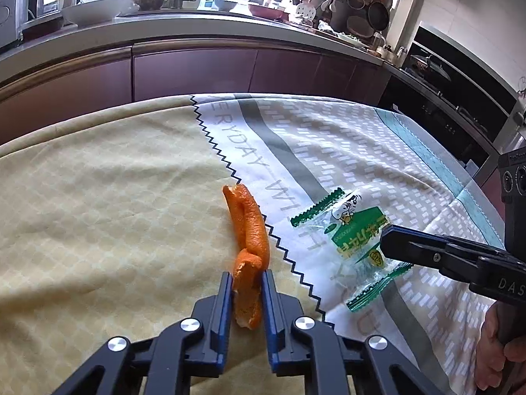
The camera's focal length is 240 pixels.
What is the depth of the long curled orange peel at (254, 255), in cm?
12.7
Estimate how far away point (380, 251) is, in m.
0.134
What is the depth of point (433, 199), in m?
0.246
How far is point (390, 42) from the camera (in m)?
1.169
